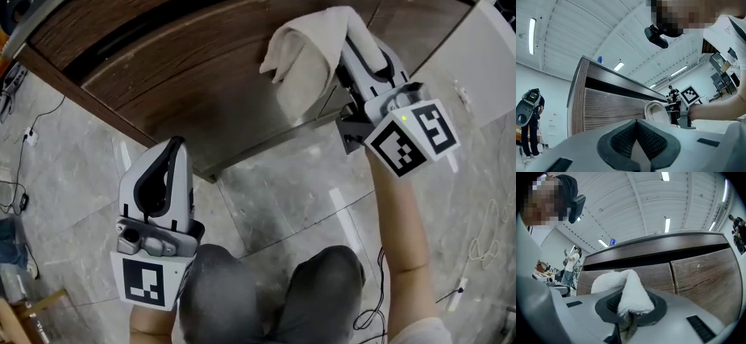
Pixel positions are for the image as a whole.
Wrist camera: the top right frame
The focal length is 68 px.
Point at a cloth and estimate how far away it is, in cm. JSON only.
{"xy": [656, 111], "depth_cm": 25.0}
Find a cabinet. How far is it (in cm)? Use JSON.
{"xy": [608, 109], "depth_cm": 15.2}
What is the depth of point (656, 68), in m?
3.859
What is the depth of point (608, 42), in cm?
198.4
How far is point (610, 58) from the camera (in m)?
2.538
